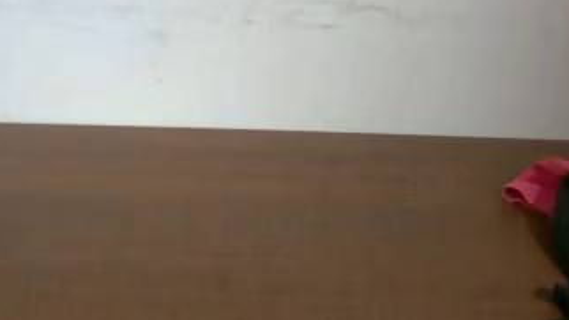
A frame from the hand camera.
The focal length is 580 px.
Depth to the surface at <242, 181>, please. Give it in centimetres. 51.9 centimetres
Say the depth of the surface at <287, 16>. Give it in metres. 0.580 metres
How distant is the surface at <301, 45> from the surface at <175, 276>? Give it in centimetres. 29.8 centimetres
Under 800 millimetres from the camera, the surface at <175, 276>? yep
